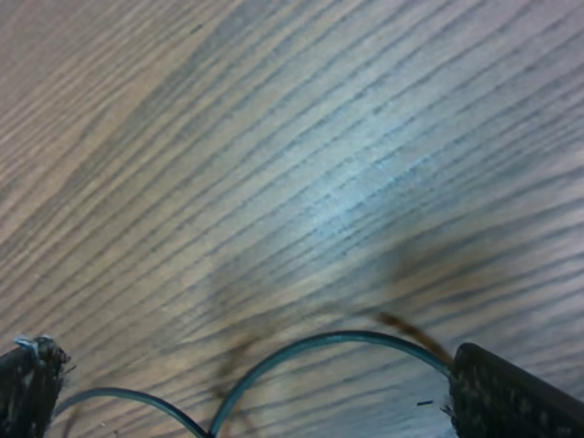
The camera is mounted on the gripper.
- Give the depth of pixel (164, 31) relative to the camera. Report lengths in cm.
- Approximately 18.2 centimetres.
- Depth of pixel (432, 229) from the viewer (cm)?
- Looks like 15.2 centimetres.
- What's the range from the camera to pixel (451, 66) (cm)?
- It's about 15.2 centimetres away.
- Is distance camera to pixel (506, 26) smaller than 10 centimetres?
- no
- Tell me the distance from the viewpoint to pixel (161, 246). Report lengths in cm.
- Roughly 18.0 centimetres from the viewpoint.
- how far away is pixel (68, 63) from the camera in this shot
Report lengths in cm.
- Depth: 19.6 centimetres.
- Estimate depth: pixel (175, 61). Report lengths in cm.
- Close to 18.0 centimetres.
